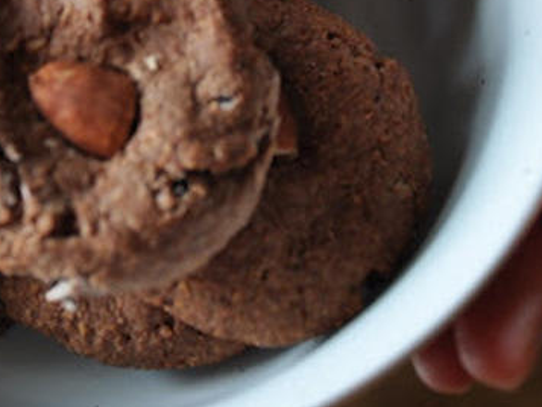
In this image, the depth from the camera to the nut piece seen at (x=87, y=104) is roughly 9 inches.
